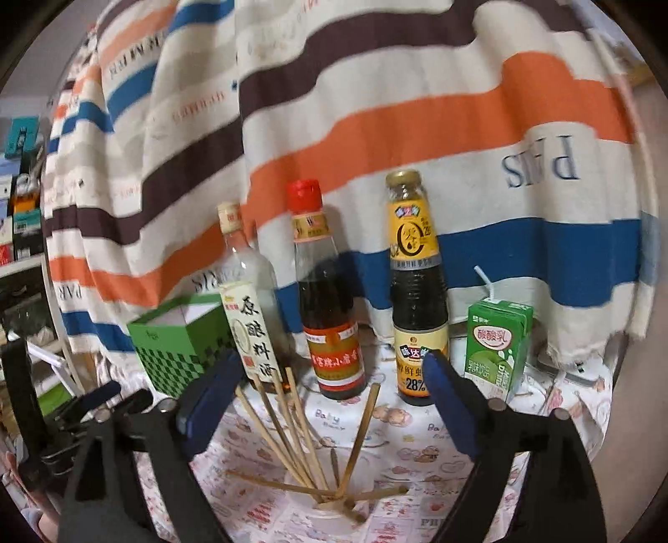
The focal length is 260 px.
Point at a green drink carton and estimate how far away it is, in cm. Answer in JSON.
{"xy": [499, 325], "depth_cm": 20.3}
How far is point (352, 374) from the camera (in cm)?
28.6
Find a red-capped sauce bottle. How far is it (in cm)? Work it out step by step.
Location: (325, 298)
Edge pixels: (299, 293), (347, 285)
Size in the image = √((347 - 299)² + (293 - 285)²) = 49 px
Real size ≈ 5.3 cm
Depth = focal length · real size / size in the image = 260 · 5.3 / 49 = 28.1 cm
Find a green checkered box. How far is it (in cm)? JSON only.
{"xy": [179, 338], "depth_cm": 26.9}
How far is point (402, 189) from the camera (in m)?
0.211
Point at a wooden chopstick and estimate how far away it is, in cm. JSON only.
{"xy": [374, 391], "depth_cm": 19.1}
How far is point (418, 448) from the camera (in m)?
0.252
